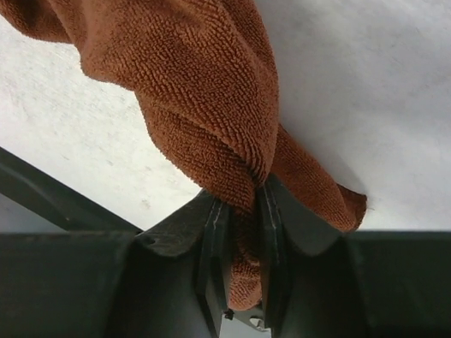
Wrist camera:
In this image, how far are the gripper's fingertips from the rust-brown towel at pixel <189, 73>? (in mm) Around 56 mm, I'd say.
